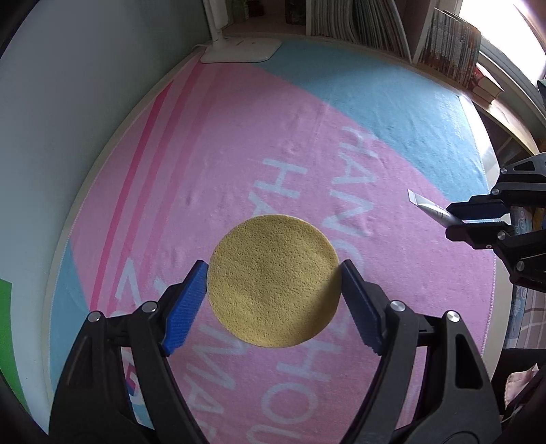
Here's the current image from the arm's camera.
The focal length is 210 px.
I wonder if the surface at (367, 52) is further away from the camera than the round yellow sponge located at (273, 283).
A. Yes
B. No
A. Yes
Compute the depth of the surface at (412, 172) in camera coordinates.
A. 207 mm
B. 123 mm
A. 207 mm
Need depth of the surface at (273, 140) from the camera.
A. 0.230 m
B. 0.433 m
A. 0.230 m
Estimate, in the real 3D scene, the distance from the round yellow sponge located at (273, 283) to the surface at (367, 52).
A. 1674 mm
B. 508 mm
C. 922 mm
B. 508 mm
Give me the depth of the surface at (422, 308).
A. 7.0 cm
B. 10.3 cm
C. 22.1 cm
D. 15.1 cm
D. 15.1 cm
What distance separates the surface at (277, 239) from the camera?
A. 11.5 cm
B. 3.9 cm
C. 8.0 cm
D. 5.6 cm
A. 11.5 cm
